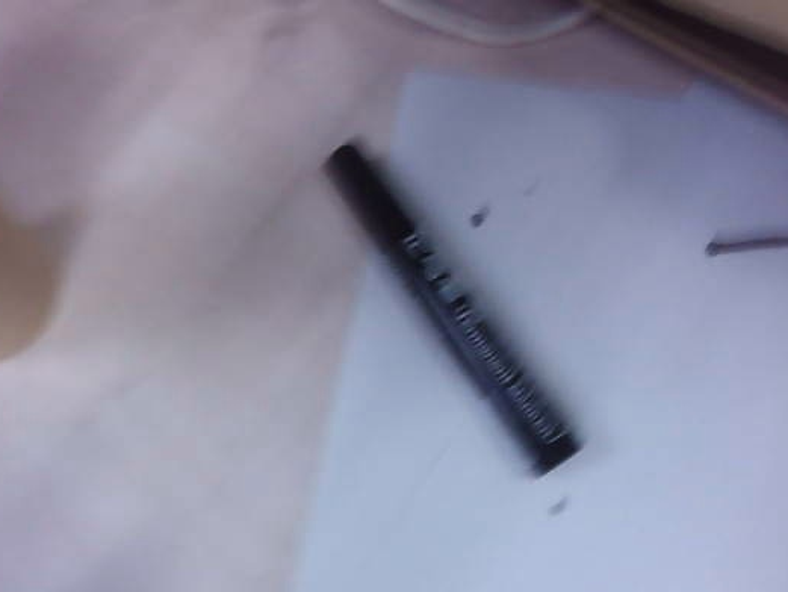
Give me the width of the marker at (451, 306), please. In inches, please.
0.7 in
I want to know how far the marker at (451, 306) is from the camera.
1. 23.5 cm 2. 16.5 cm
1.
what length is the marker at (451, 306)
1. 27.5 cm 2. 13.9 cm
2.
